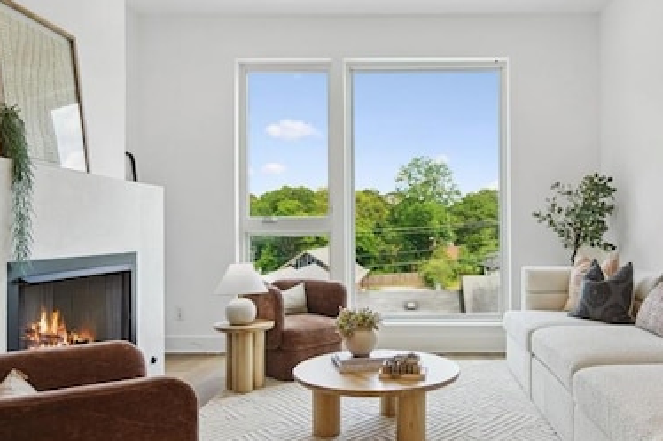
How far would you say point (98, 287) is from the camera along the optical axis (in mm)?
3846

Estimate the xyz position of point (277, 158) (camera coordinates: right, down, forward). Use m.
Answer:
(-0.46, -0.56, 5.39)

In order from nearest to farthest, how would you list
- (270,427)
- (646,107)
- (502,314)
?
(270,427) < (646,107) < (502,314)

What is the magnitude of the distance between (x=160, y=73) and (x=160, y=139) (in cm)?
57

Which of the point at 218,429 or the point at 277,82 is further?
the point at 277,82

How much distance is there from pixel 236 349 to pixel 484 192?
2560 mm

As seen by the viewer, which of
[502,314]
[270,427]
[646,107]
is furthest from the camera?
[502,314]

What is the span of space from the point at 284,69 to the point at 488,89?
185cm

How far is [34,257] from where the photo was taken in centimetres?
304

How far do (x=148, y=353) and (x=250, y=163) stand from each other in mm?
1967

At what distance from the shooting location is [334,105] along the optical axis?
17.2ft

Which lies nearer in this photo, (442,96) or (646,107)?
(646,107)

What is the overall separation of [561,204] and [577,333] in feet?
6.91

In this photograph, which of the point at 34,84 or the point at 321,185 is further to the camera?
the point at 321,185

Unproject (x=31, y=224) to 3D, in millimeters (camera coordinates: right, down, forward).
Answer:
(-1416, 20, 3018)

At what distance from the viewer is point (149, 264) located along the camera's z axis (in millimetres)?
4227

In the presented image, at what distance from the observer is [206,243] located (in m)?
5.35

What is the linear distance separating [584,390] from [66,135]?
3207 millimetres

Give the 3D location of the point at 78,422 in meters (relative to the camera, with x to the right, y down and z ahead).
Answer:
(-0.63, 0.51, 1.57)

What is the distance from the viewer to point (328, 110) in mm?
5278

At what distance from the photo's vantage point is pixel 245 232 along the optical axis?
5.42 metres

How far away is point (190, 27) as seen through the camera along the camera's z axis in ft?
17.6

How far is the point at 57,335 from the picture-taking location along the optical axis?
347 cm
